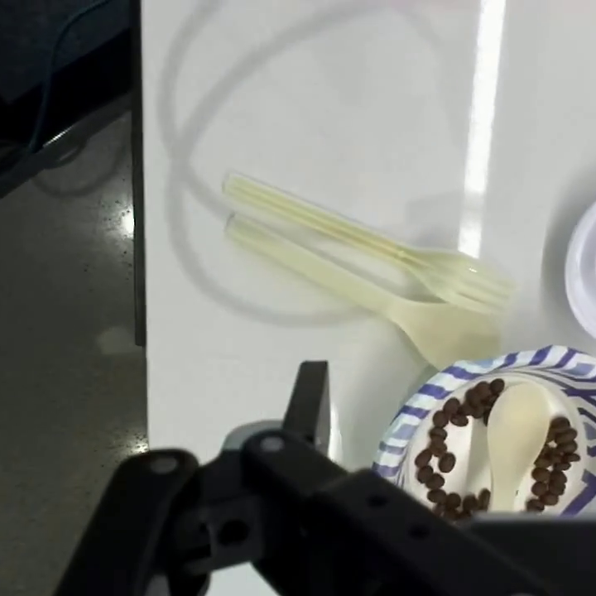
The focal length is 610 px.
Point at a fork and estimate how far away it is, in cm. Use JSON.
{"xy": [461, 280], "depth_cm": 30.1}
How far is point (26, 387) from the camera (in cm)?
115.4
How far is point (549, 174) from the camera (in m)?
0.303
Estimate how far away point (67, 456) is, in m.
1.193
